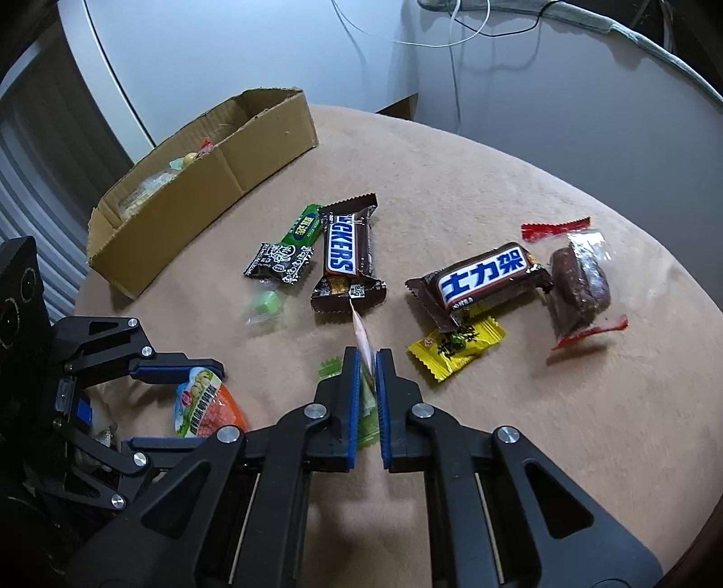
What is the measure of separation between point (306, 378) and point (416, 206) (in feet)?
0.455

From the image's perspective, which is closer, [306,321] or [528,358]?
[528,358]

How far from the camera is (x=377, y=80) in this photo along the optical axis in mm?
514

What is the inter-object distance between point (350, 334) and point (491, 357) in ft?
0.254

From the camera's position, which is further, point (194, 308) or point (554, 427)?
point (194, 308)

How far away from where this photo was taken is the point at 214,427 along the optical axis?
0.367 ft

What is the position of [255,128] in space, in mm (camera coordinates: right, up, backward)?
(-96, 137, -202)

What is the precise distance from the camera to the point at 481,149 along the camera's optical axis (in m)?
0.223

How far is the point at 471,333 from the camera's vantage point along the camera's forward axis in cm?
13.2

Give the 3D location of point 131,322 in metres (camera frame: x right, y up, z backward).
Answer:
(-0.152, -0.024, -0.132)

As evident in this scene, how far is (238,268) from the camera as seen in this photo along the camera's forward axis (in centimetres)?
19.0

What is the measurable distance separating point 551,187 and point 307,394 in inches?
9.42

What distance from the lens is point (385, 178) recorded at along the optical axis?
0.217 m

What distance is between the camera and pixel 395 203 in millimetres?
199

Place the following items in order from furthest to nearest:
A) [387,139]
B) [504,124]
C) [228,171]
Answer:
1. [504,124]
2. [387,139]
3. [228,171]

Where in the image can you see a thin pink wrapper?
(362, 337)

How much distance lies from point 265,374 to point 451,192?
18.0cm

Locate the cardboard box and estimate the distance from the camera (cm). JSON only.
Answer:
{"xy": [203, 181], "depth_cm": 19.3}

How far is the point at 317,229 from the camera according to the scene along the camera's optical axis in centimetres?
19.2
